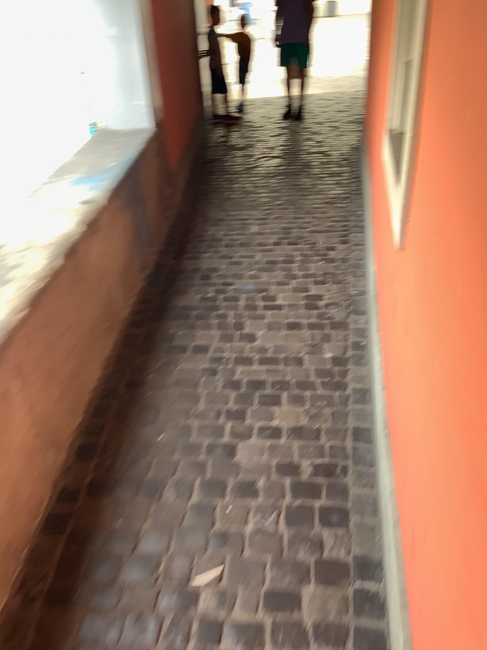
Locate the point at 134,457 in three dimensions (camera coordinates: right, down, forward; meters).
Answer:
(-0.39, 0.50, 1.93)

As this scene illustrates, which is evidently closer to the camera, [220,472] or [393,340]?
[393,340]

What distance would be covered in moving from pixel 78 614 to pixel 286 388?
112 cm

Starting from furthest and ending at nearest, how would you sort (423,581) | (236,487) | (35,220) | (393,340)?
1. (35,220)
2. (236,487)
3. (393,340)
4. (423,581)

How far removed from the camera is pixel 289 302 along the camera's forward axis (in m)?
2.83

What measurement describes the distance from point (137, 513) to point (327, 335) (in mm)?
1233

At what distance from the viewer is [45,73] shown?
12.2 ft

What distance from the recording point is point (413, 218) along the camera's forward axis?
1323 millimetres

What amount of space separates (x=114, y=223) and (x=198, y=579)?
1713mm

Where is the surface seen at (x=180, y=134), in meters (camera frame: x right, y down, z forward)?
(-0.56, -1.64, 4.81)

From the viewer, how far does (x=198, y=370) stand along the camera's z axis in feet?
7.73

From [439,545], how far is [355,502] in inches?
33.7

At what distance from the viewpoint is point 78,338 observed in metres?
2.10

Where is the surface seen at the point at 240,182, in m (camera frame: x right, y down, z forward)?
(-0.01, -1.16, 4.62)

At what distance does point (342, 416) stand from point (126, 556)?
922mm

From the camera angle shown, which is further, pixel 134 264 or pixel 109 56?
pixel 109 56

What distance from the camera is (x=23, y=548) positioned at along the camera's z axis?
1.60 meters

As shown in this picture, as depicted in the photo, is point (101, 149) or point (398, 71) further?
point (101, 149)

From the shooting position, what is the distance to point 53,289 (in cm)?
189

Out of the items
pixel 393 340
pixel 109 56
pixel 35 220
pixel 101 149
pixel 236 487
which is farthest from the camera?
pixel 109 56

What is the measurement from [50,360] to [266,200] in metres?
2.74

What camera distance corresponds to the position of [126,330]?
2693 mm

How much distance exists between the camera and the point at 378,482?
170 centimetres
